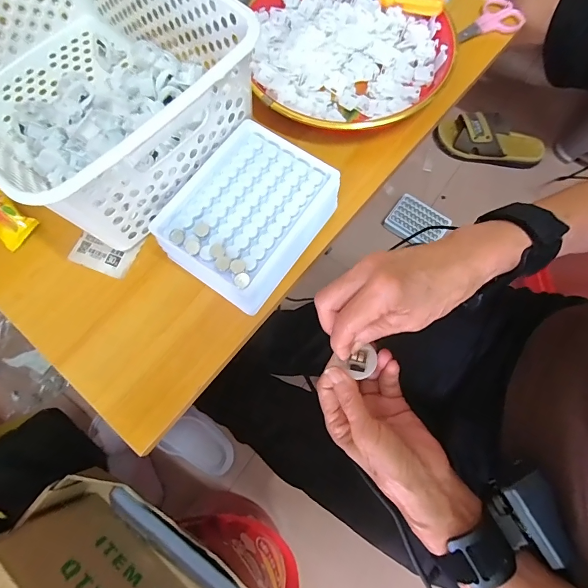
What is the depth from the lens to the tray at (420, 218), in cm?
86.3
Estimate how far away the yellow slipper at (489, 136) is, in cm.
92.0
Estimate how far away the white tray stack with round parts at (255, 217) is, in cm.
31.3
